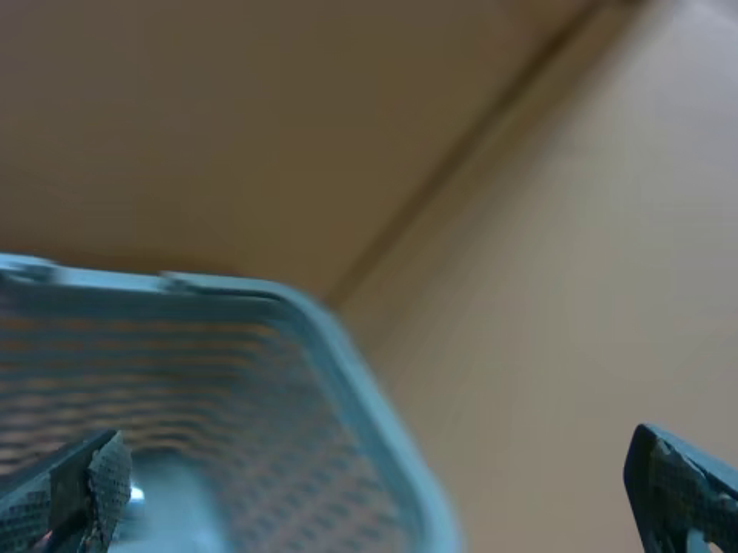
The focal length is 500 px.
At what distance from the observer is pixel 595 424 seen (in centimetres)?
57.4

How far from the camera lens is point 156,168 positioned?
0.464 meters

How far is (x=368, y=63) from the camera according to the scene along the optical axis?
0.500 m

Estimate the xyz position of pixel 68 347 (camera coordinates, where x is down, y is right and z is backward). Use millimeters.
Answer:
(55, -231, -386)

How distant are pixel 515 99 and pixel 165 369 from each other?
1.726ft

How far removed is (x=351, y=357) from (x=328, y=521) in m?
0.157

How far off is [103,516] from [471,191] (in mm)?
678

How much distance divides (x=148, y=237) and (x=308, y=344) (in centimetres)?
19.5

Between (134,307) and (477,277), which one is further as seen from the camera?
(477,277)

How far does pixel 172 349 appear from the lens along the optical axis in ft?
1.493

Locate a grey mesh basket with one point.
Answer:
[349,369]

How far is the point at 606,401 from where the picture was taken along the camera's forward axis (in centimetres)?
57.0

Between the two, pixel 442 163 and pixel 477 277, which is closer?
pixel 442 163

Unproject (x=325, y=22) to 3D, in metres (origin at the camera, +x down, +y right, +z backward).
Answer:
(-0.230, -0.039, -0.449)

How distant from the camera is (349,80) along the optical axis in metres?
0.502

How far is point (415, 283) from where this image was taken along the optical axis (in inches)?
29.73

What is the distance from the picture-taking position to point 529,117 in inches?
26.77
